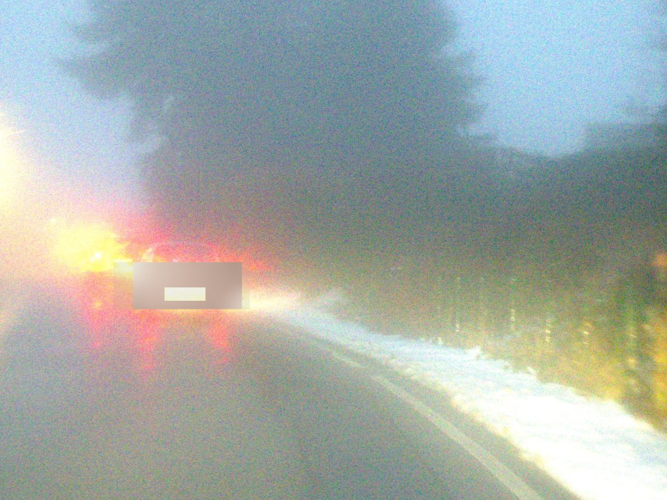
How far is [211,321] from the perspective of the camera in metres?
28.7

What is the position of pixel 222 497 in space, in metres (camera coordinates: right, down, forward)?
(-0.63, 1.39, 9.28)

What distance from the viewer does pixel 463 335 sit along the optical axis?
21.7 meters

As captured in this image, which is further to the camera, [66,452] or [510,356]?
[510,356]

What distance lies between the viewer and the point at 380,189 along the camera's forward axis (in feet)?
111

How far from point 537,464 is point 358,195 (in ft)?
77.6

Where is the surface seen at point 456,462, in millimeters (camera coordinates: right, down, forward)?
(800, 1376, 10643)

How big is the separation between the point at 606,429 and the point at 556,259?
31.2ft

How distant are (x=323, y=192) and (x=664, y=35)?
65.1ft

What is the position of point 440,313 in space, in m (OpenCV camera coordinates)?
(1.50, 0.89, 22.75)

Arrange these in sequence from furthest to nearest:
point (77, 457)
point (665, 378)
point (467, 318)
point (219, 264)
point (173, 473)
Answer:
1. point (219, 264)
2. point (467, 318)
3. point (665, 378)
4. point (77, 457)
5. point (173, 473)

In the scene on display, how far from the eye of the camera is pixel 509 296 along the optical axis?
62.3 feet

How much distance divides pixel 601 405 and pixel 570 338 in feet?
8.74

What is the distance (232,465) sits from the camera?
34.6ft

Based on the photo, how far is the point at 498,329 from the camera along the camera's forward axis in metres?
19.2

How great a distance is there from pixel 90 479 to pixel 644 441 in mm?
4009

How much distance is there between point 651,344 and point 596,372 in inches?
77.5

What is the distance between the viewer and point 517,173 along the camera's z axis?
108 ft

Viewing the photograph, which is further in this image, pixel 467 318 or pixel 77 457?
pixel 467 318

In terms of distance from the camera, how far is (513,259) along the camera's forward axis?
22.2m

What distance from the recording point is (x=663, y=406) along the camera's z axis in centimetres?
1220

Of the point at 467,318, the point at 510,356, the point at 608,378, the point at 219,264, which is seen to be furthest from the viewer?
the point at 219,264

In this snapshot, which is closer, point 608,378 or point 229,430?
point 229,430
